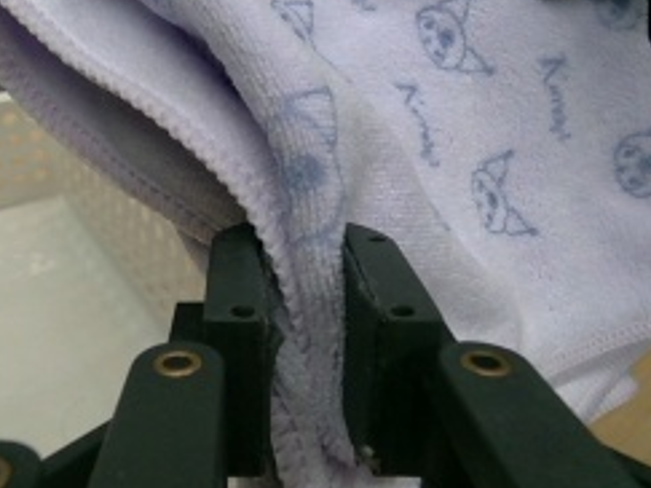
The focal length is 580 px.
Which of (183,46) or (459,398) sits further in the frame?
(183,46)

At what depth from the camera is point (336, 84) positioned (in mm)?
104

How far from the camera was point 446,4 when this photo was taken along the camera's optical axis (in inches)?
7.21

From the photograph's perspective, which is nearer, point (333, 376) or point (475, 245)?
point (333, 376)

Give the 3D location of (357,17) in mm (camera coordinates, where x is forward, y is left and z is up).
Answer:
(172, -9, 66)

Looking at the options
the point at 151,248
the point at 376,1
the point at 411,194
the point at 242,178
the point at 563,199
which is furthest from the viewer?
the point at 151,248

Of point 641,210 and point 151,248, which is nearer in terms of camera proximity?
point 641,210

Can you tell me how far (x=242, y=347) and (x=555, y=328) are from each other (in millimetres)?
127

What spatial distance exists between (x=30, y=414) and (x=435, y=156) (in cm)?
23.6

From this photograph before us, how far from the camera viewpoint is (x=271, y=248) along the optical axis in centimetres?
9.6

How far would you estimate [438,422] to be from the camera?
0.079 m

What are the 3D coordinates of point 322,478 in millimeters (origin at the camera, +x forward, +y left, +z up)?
(96, 1, -38)

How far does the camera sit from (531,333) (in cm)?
17.4

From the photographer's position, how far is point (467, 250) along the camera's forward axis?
0.178 m

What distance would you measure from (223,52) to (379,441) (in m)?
0.065

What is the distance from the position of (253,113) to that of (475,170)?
10.6cm

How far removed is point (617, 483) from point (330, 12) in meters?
0.143

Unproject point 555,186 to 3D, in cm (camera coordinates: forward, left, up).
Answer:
(19.6, -7.2, 1.8)

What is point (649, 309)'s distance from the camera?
0.621ft

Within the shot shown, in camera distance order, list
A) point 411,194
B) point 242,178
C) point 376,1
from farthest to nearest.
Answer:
1. point 376,1
2. point 411,194
3. point 242,178

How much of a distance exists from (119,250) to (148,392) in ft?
1.007

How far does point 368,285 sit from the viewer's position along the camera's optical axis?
3.43 inches

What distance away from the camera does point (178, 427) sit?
0.193 feet
